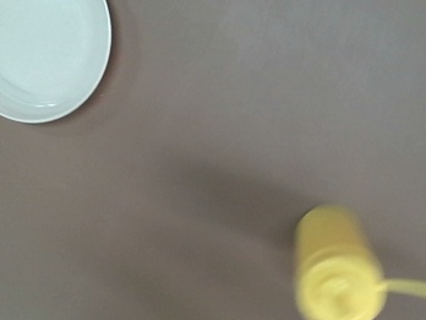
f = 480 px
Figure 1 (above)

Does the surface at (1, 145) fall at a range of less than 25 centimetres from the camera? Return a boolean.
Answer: false
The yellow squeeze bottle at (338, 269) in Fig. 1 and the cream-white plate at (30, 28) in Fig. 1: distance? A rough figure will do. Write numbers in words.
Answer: forty-three centimetres
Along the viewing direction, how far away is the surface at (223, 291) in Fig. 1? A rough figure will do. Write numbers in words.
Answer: fifty-five centimetres
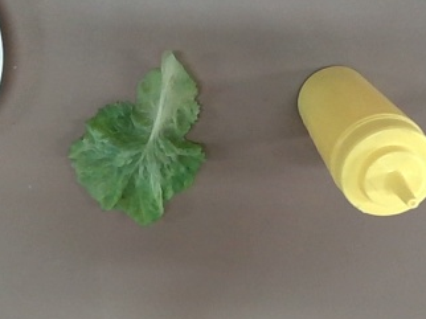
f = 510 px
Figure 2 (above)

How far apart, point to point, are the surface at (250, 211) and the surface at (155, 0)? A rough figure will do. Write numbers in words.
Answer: twenty-two centimetres
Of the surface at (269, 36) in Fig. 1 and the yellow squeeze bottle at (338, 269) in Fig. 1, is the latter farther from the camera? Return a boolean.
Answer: false
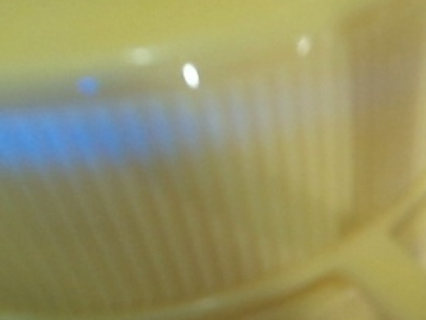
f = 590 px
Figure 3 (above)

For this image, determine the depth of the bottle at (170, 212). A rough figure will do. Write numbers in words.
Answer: nine centimetres
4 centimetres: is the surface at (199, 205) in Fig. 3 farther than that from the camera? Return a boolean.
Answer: true
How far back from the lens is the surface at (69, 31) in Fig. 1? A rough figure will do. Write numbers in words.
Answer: fifty-three centimetres
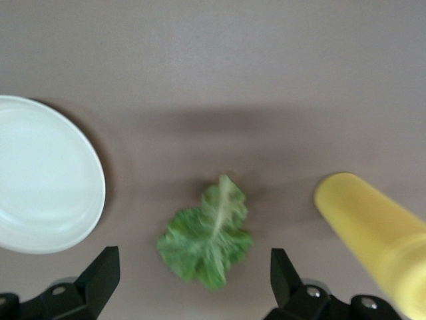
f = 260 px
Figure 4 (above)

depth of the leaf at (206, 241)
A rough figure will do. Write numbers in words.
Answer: thirty-four centimetres
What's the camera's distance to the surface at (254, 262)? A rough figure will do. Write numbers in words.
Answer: thirty-seven centimetres
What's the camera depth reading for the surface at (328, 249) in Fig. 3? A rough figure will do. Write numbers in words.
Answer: eleven centimetres
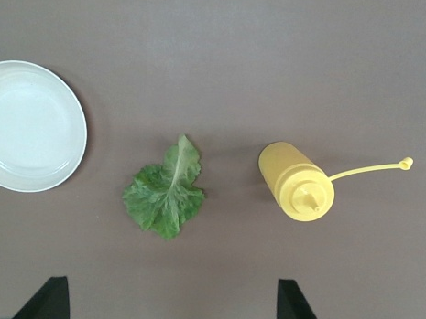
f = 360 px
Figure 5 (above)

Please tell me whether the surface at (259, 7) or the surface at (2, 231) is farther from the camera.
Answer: the surface at (2, 231)
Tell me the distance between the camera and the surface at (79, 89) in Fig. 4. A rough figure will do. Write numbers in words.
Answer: thirty centimetres
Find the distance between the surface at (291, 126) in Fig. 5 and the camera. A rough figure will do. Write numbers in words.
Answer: fifty-four centimetres
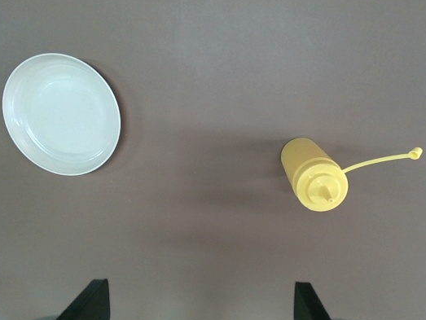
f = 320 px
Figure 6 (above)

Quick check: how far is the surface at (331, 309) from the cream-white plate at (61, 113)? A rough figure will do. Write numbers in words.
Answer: sixty-two centimetres
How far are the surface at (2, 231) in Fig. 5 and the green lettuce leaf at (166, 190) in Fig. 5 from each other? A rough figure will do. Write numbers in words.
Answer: twenty-nine centimetres
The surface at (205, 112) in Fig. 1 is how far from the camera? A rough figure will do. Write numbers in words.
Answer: fifty-two centimetres
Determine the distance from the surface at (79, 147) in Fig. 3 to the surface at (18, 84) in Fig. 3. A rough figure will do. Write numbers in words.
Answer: two centimetres
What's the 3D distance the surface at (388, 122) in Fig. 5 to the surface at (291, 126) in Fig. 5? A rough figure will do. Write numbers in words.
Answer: fifteen centimetres
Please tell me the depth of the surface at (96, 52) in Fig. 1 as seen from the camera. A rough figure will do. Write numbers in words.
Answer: fifty-three centimetres
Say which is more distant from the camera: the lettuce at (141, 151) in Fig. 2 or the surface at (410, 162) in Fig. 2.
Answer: the lettuce at (141, 151) in Fig. 2
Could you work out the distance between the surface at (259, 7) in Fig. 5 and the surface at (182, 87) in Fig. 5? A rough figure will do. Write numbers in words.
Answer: sixteen centimetres
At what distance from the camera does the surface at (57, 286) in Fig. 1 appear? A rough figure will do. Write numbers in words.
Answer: fifty-nine centimetres
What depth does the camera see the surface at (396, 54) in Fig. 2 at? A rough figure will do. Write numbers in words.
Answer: forty-six centimetres
